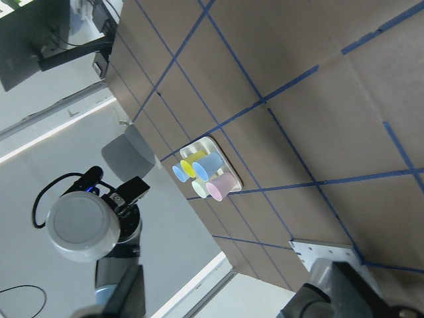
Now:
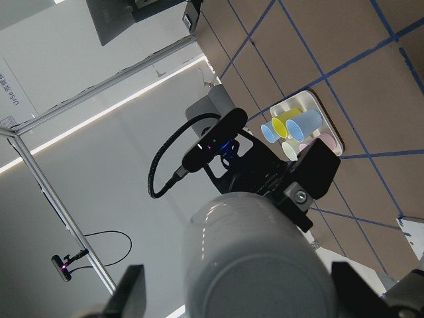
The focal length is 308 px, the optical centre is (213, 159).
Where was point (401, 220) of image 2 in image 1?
[292, 242]
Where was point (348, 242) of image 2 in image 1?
[259, 265]
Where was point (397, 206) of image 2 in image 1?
[288, 230]
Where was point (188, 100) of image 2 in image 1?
[104, 139]
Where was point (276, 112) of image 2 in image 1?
[186, 154]
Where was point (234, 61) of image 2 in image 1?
[144, 108]
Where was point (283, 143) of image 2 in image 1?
[193, 182]
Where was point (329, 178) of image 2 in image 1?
moved
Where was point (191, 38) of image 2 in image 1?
[102, 84]
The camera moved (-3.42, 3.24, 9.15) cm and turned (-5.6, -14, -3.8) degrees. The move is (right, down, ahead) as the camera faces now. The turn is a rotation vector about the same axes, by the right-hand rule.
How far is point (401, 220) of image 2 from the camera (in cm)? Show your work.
In image 1: (292, 242)
Lens distortion: small
Without the rotation = (292, 242) rotated by (5.6, 14, 3.8) degrees = (371, 225)
Parallax in x = 371 − 401 = -30 px
Pixels from centre = 371 − 213 = 158 px
Depth = (focal length × move right − pixels from centre × move ahead) / parallax = (308 × (-3.42) − 158 × 9.15) / (-30) = (-1053.36 − 1445.7) / (-30) = -2499.06 / (-30) = 83.3 cm
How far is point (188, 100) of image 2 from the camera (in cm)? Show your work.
In image 1: (104, 139)
Lens distortion: small
Without the rotation = (104, 139) rotated by (5.6, 14, 3.8) degrees = (185, 106)
Parallax in y = 106 − 100 = 6 px, too small to triangulate
Estimated depth ≈ 261.3 cm
